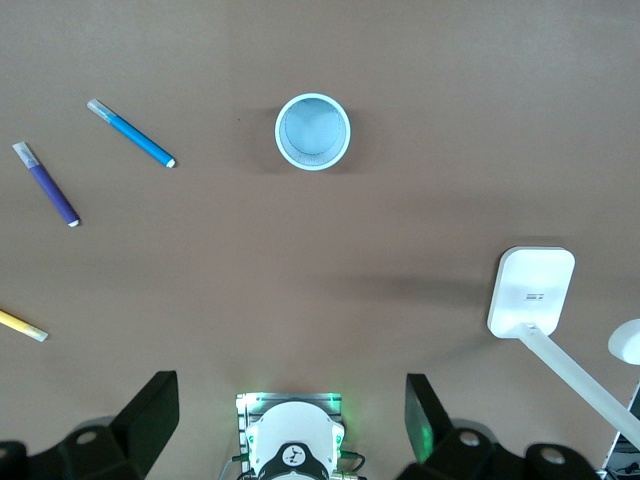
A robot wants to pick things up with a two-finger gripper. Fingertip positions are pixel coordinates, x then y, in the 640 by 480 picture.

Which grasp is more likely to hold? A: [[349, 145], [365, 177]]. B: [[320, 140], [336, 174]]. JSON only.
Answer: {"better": "B", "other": "finger_hits_object"}

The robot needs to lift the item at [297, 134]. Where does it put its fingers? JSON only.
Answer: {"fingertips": [[281, 156], [350, 146]]}

